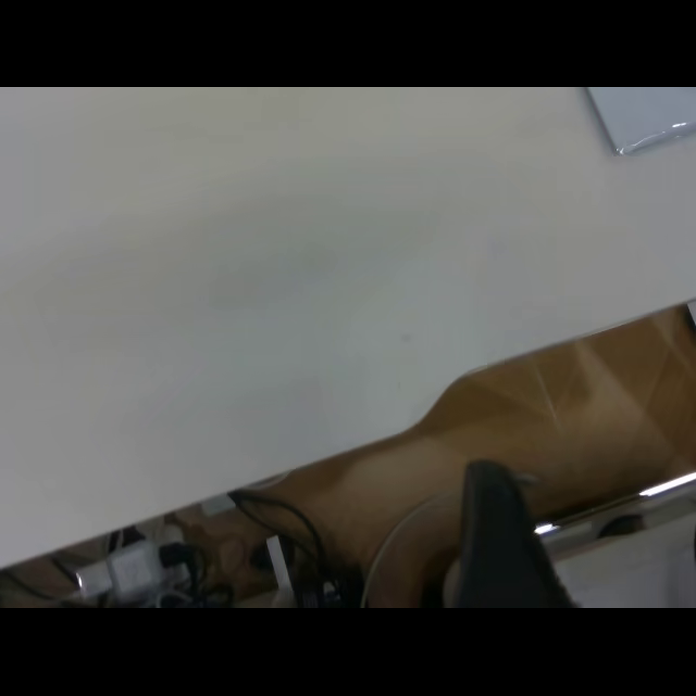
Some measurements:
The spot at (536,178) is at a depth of 469 mm.
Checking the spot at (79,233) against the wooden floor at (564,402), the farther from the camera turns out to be the wooden floor at (564,402).
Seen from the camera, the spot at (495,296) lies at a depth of 451 mm.
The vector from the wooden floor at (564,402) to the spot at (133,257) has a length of 1048 mm.
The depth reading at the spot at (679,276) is 457 mm.
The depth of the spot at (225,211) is 459 mm.
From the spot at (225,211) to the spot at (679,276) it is 312 mm.
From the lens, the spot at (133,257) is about 450 mm away.
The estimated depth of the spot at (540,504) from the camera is 1280 mm.
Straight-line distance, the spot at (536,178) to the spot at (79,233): 315 mm.
